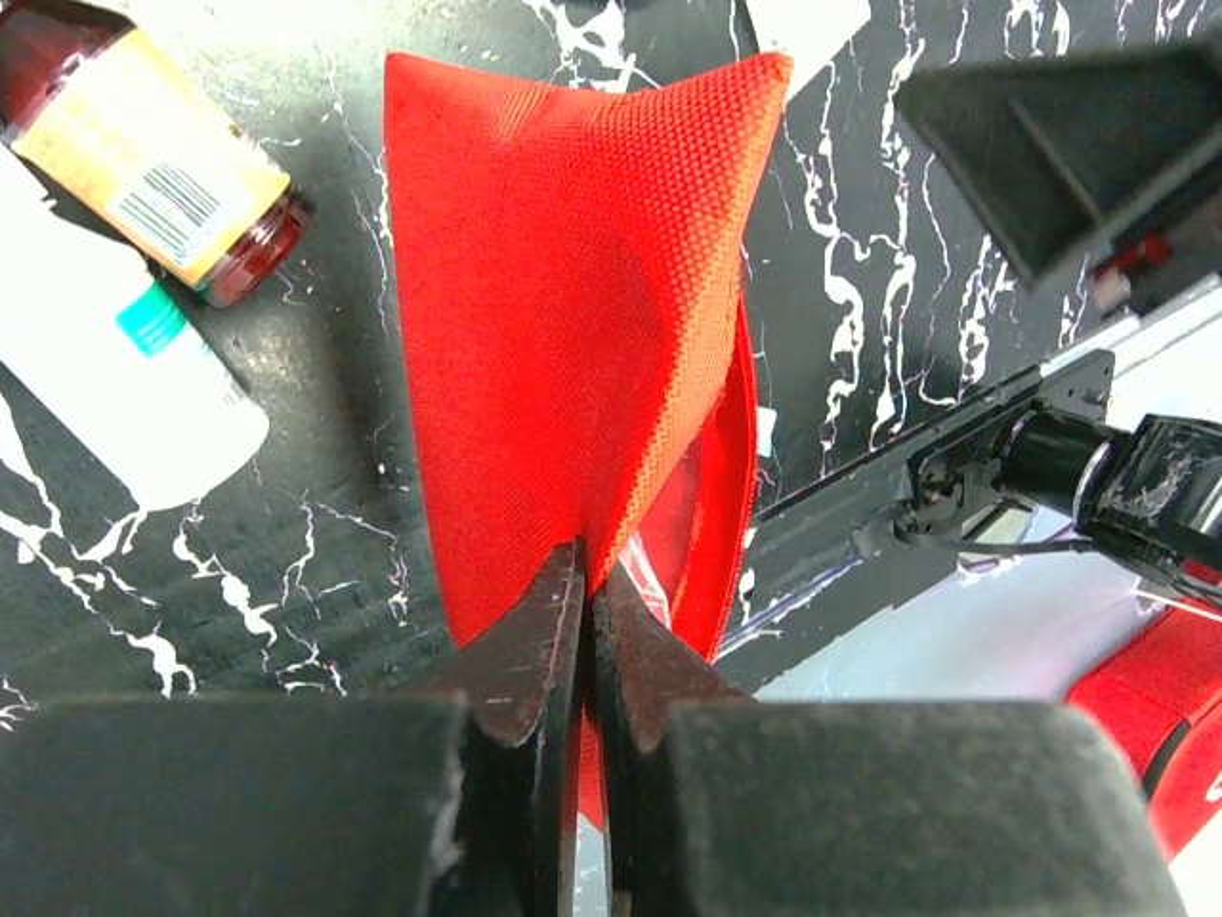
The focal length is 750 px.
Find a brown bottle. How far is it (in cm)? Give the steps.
Location: (96, 106)
Edges: (86, 201), (183, 76)
Size in pixels = sqrt((183 - 86)^2 + (201 - 76)^2) = 158 px
Real size ≈ 4.0 cm
Distance = focal length * real size / size in pixels = 750 * 4.0 / 158 = 19.0 cm
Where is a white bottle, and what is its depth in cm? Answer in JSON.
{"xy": [96, 339], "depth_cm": 19.3}
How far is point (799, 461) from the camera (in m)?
0.408
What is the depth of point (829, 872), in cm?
2.9
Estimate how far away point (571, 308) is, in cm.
12.6
